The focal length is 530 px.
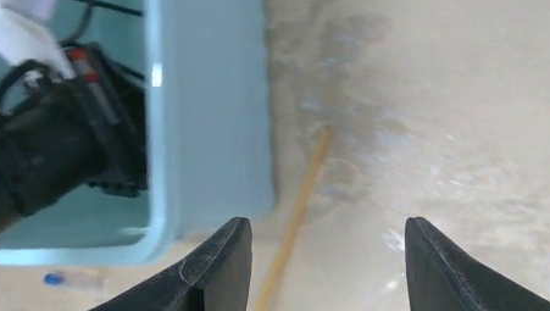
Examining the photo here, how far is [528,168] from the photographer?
327 millimetres

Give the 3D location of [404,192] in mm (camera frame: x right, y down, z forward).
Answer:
(94, 27, 378)

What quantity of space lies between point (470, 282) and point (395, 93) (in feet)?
1.01

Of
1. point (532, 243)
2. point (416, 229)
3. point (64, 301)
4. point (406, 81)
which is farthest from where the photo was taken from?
point (64, 301)

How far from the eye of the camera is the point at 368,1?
40.5cm

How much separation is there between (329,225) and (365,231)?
0.102ft

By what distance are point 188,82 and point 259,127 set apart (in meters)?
0.10

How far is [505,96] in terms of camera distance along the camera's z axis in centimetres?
33.9

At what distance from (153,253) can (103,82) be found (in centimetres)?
10.9

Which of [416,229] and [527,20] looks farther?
[527,20]

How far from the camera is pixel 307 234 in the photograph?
42.5cm

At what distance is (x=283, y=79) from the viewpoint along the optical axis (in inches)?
17.62

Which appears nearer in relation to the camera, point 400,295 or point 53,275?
point 400,295

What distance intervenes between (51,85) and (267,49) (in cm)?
18.5

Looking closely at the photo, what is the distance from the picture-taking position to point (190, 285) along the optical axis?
0.10 metres

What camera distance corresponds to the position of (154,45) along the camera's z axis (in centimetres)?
32.6

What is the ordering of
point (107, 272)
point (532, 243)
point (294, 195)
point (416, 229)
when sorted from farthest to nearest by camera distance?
point (107, 272) → point (294, 195) → point (532, 243) → point (416, 229)

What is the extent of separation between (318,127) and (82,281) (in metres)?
0.33

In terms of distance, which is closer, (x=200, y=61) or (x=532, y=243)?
(x=532, y=243)

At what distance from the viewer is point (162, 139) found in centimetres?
31.7

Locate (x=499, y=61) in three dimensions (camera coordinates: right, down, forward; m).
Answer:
(0.151, -0.063, 0.343)

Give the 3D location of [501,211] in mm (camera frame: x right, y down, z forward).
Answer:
(150, 37, 336)

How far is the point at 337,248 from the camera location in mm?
408
